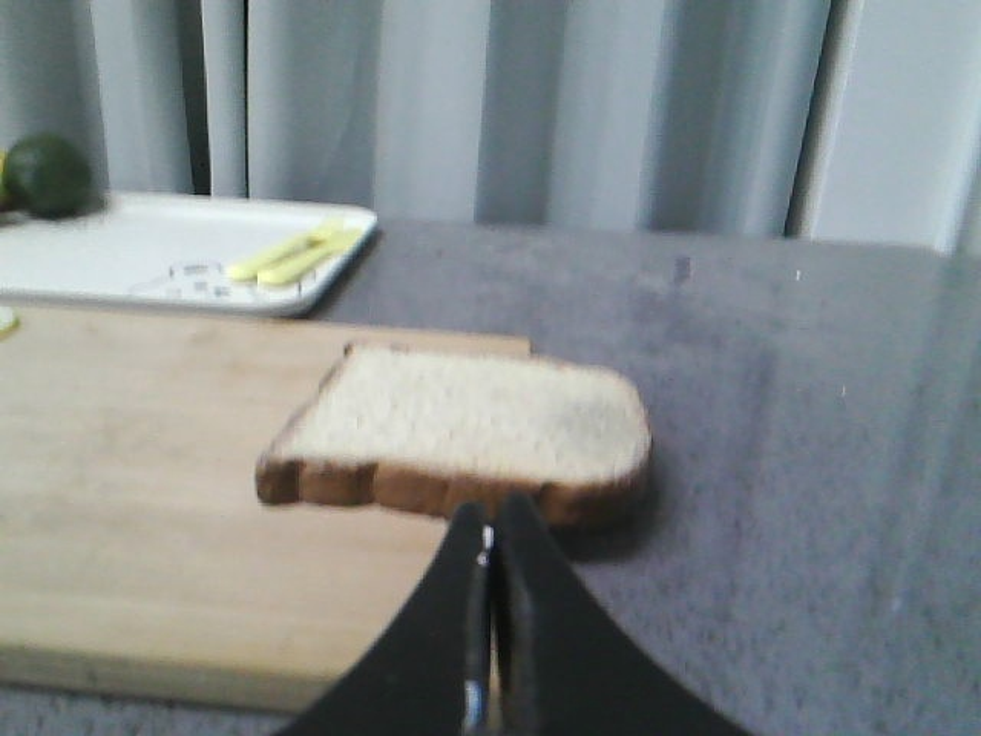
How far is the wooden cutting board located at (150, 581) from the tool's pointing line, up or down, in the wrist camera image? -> For the arm to point straight at the wooden cutting board, its up/down shift in the gripper's own frame is 7.3 cm down.
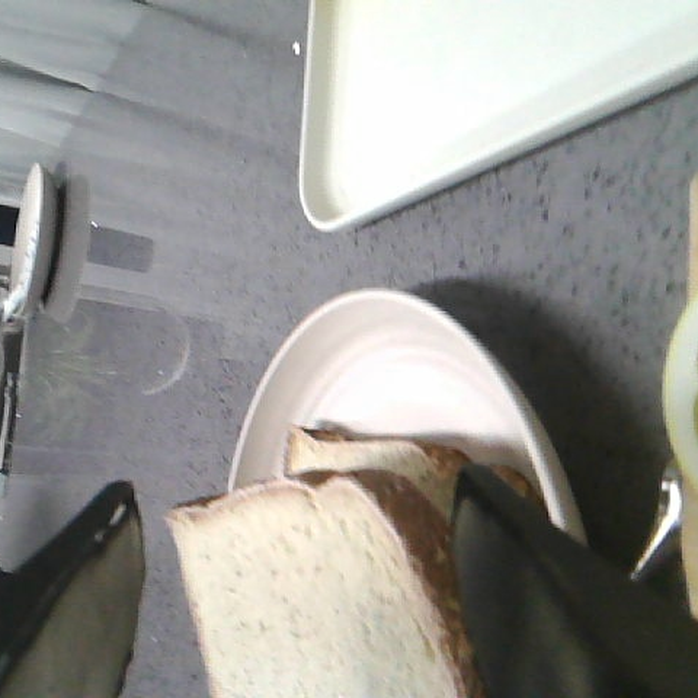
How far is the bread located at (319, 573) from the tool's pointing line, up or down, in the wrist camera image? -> For the arm to point straight at the bread located at (319, 573), its up/down shift in the gripper's own frame is 6.1 cm down.
